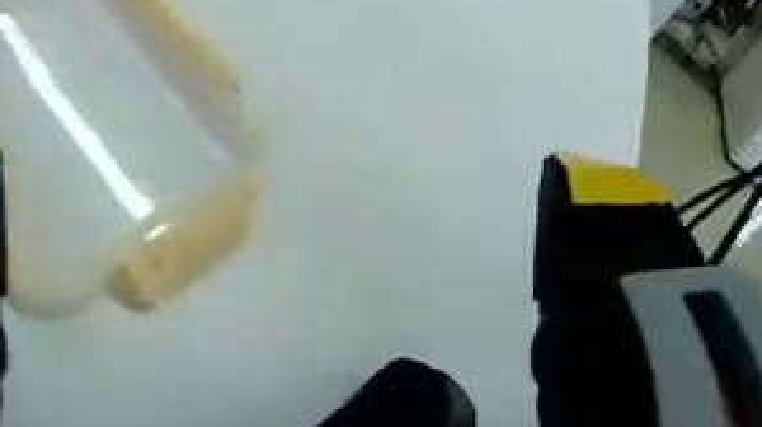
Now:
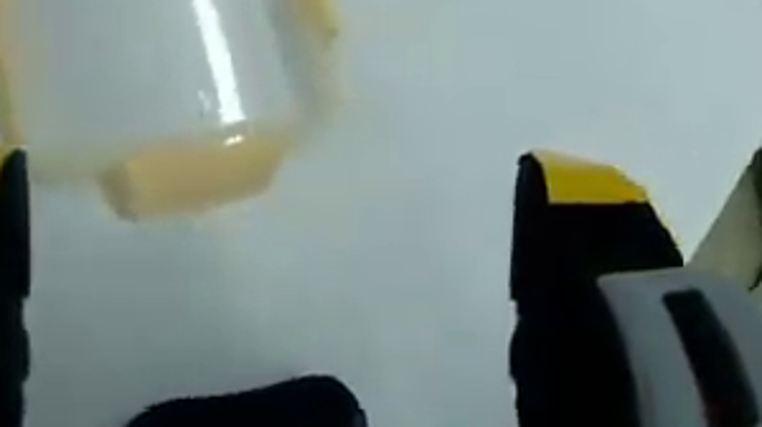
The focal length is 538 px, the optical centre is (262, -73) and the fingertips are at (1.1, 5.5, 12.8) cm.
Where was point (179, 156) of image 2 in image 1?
[163, 234]
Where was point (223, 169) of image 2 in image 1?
[205, 233]
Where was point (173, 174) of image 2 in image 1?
[165, 252]
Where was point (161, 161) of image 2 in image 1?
[149, 244]
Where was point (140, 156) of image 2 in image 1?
[130, 246]
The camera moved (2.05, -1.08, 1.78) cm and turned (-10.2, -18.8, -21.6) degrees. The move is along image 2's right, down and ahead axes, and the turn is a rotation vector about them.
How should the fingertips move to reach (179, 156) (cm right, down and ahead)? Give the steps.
In image 1: (163, 234)
Lens distortion: too large to triangulate
Depth by eye ≈ 18.4 cm
Right of the camera ≈ -3.1 cm
Down from the camera ≈ 8.4 cm
Offset = (right, down, depth) - fingertips = (-3.1, 8.4, 18.4) - (1.1, 5.5, 12.8) = (-4.2, 2.9, 5.6) cm
Is that point where the fingertips would close? no
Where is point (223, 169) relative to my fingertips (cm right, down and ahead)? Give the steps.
In image 1: (205, 233)
Lens distortion: too large to triangulate
Depth by eye ≈ 18.9 cm
Right of the camera ≈ -1.5 cm
Down from the camera ≈ 9.2 cm
Offset = (right, down, depth) - fingertips = (-1.5, 9.2, 18.9) - (1.1, 5.5, 12.8) = (-2.6, 3.7, 6.1) cm
Is that point where the fingertips would close? no
